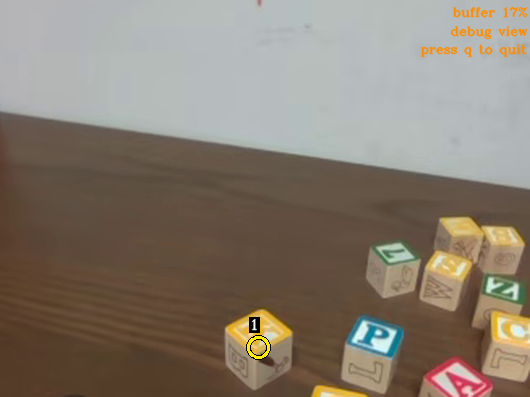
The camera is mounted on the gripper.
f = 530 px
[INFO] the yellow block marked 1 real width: 45mm
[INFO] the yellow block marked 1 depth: 304mm
